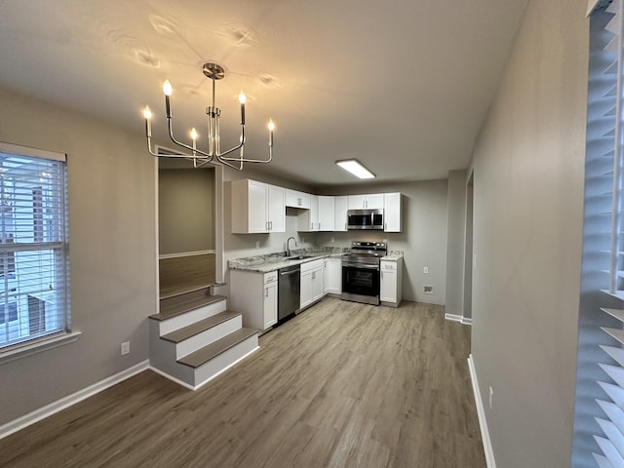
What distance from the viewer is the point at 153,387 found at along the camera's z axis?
2.54 metres

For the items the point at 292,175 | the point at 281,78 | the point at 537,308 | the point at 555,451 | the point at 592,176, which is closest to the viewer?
the point at 592,176

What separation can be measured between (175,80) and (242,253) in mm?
2836

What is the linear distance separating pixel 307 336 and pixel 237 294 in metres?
1.21

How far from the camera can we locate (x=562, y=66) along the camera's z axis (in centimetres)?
78

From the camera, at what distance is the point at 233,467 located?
66.7 inches

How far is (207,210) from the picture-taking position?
5.30m

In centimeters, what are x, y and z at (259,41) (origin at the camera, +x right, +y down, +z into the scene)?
(-28, -102, 137)

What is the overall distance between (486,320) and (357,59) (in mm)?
2046

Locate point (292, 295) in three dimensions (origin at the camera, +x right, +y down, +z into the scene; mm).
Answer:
(-333, 1033, 4305)

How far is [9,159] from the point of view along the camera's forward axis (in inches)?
77.6

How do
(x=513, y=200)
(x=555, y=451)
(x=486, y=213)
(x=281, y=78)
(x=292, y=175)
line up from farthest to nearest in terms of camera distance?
(x=292, y=175), (x=486, y=213), (x=281, y=78), (x=513, y=200), (x=555, y=451)

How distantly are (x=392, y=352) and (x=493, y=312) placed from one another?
179 centimetres

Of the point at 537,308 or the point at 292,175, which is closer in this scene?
the point at 537,308

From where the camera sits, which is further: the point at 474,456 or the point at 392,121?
the point at 392,121

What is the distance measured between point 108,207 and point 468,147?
397 cm

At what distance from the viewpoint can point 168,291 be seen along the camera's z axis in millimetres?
3506

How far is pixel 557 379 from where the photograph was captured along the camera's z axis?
0.77 meters

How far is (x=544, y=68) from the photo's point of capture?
3.04ft

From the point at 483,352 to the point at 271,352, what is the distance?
2257mm

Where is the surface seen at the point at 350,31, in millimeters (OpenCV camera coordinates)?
(193, -1011, 1290)

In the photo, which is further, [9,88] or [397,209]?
[397,209]

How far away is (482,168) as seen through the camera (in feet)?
7.64
